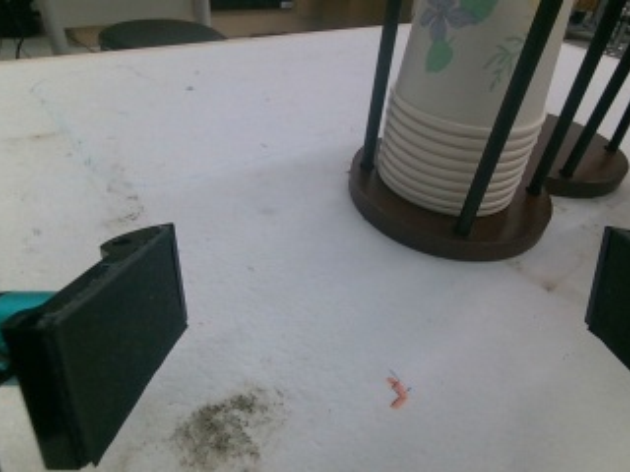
Query: Camera-to-point 504,115 range?
Result: roughly 150 mm
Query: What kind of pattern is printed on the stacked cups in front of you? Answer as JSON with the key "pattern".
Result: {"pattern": "floral"}
Query: Find the depth of point 28,79.
Result: roughly 310 mm
Query: Figure out the depth difference between the point near 398,390 and the closer point 111,384
Result: roughly 69 mm
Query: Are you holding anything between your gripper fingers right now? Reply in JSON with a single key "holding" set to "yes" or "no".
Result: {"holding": "no"}
Query: How far are the point near 398,390 and point 109,223 from each other?
Result: roughly 143 mm
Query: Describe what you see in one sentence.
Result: A stack of upside-down cups stands in a holder with dark rods and a round brown base on a smudged white table, with my black gripper fingers at either side.
